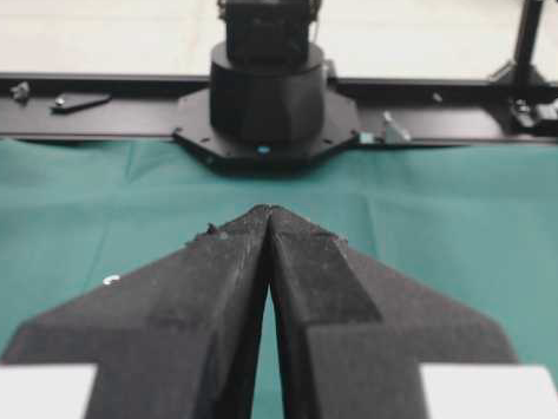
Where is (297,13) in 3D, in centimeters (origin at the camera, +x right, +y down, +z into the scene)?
(1.6, -16.3, 62.3)

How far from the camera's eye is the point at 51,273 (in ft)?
1.76

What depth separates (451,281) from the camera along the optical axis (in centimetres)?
55.6

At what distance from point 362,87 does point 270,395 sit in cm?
45.7

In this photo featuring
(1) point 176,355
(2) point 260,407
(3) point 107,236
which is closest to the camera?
(1) point 176,355

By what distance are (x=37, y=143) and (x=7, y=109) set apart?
87mm

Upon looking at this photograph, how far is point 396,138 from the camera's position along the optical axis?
72.3 centimetres

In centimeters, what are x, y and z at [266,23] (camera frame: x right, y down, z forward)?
(-1.1, -15.6, 62.4)

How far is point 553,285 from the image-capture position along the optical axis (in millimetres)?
561

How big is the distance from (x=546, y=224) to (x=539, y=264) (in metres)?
0.06

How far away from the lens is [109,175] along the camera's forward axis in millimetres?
653

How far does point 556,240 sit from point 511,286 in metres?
0.08

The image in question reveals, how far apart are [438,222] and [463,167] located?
96 millimetres

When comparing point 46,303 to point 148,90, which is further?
point 148,90

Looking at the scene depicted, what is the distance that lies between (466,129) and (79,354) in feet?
2.46

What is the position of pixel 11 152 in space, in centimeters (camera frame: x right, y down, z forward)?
(-24.2, -5.1, 67.2)

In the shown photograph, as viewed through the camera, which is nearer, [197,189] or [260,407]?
[260,407]

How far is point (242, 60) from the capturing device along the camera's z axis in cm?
64.9

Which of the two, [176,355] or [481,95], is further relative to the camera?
[481,95]

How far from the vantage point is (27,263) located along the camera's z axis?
545 millimetres

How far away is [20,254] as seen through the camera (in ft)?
1.81

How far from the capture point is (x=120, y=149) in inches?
27.14

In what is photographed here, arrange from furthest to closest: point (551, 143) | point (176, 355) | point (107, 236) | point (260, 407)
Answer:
point (551, 143) → point (107, 236) → point (260, 407) → point (176, 355)
